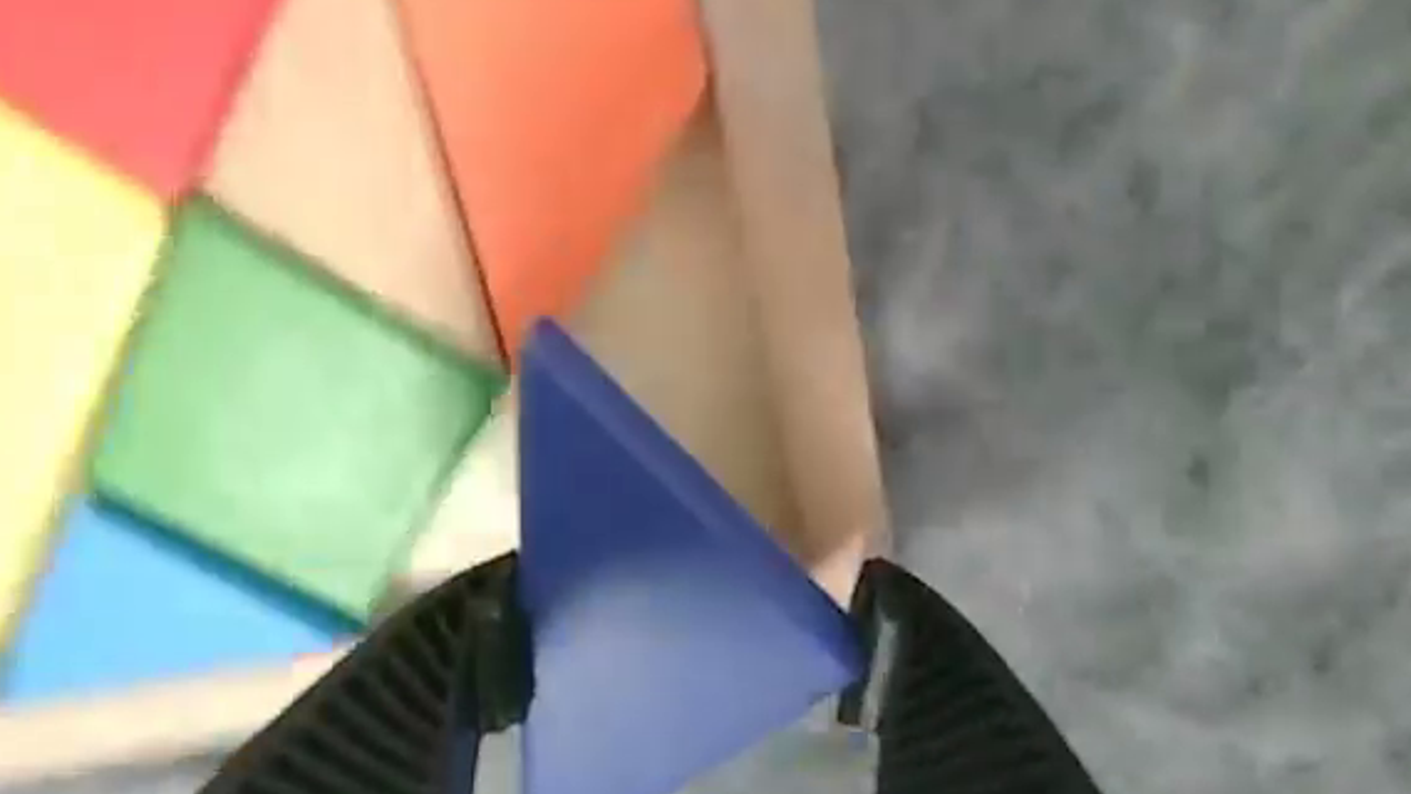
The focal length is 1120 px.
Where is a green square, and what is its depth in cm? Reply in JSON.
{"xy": [288, 428], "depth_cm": 12.3}
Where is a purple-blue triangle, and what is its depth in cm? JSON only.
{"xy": [685, 638], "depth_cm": 11.1}
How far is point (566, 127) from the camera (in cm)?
10.5
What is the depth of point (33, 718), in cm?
14.5
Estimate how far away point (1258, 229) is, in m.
0.114
